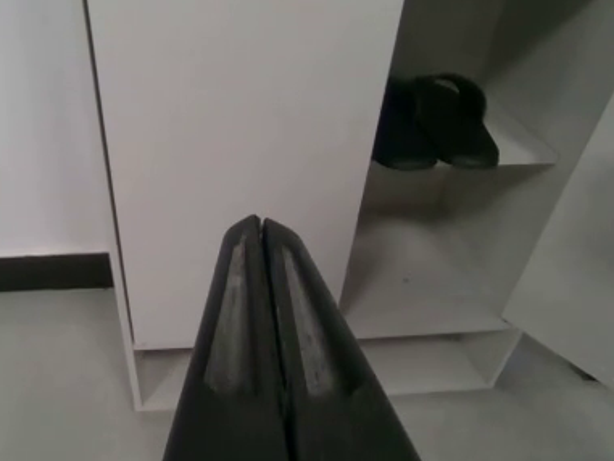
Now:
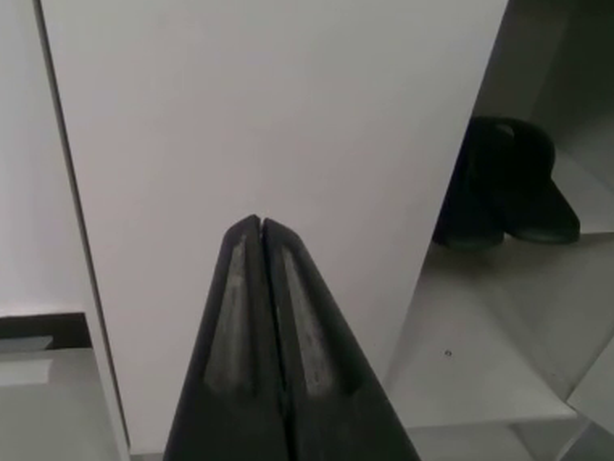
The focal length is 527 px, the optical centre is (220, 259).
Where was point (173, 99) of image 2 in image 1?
[168, 30]
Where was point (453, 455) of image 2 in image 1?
[410, 371]
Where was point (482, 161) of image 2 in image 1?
[426, 107]
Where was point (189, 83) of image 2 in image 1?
[180, 17]
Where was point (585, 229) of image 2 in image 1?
[506, 160]
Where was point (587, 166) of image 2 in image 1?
[514, 115]
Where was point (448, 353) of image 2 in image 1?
[405, 281]
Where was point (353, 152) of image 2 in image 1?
[306, 77]
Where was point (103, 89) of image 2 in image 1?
[116, 21]
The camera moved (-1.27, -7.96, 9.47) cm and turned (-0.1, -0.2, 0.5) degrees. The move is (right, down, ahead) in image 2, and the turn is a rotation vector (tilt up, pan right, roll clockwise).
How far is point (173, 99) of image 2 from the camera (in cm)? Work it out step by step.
In image 1: (168, 30)
Lens distortion: small
Without the rotation = (168, 30) rotated by (0.1, 0.2, -0.5) degrees = (168, 29)
Shift in y = 29 - 99 = -70 px
Pixels from centre = 29 - 259 = -230 px
Depth = (focal length × move down - pixels from centre × move ahead) / shift = (527 × (-7.96) - (-230) × 9.47) / (-70) = (-4194.92 - (-2178.1)) / (-70) = -2016.82 / (-70) = 28.8 cm
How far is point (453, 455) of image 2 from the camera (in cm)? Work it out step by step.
In image 1: (410, 371)
Lens distortion: small
Without the rotation = (410, 371) rotated by (0.1, 0.2, -0.5) degrees = (413, 369)
Shift in y = 369 - 455 = -86 px
Pixels from centre = 369 - 259 = 110 px
Depth = (focal length × move down - pixels from centre × move ahead) / shift = (527 × (-7.96) - 110 × 9.47) / (-86) = (-4194.92 - 1041.7) / (-86) = -5236.62 / (-86) = 60.9 cm
